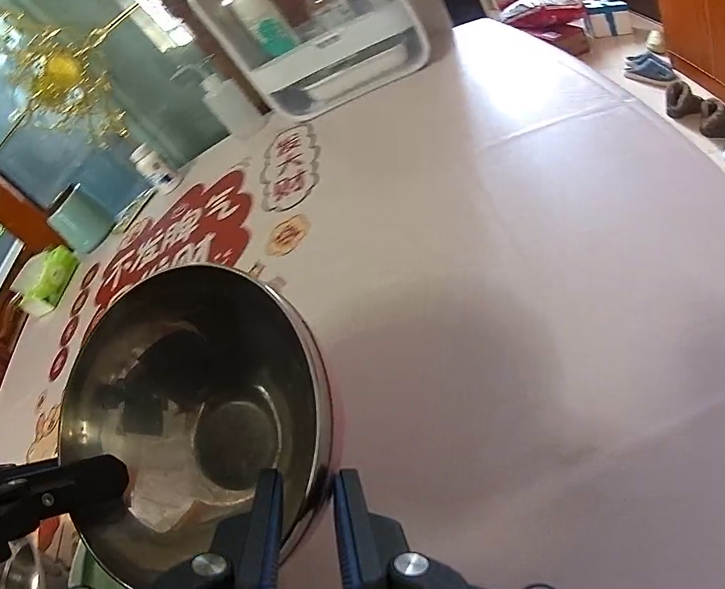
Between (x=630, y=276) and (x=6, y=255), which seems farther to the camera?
(x=6, y=255)

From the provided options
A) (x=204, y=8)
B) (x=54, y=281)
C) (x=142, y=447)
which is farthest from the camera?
(x=54, y=281)

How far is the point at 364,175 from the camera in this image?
452 millimetres

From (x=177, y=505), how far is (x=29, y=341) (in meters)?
0.812

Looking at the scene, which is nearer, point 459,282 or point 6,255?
point 459,282

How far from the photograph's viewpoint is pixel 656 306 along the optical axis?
0.755 feet

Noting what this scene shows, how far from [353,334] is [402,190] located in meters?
0.163

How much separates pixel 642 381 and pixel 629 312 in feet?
0.155

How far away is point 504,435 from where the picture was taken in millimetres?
227

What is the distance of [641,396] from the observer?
204mm

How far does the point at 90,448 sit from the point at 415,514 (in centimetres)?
17.5

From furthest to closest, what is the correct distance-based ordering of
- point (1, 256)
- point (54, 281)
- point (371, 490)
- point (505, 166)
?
1. point (1, 256)
2. point (54, 281)
3. point (505, 166)
4. point (371, 490)

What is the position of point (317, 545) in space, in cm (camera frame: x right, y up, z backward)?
(-2.5, -15.2, -22.9)

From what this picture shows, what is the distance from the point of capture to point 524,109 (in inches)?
16.22

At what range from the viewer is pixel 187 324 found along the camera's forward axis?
0.166 meters

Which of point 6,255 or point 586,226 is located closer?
point 586,226

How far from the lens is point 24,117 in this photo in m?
0.643

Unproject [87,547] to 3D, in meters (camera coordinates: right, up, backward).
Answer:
(-0.102, -0.092, -0.116)

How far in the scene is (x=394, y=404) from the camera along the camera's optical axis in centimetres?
27.1

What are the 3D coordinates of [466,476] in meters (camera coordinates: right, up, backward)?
(0.061, -0.099, -0.221)

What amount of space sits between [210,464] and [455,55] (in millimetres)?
629

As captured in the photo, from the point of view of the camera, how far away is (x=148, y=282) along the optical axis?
0.156m

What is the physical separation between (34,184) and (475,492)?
3.396ft
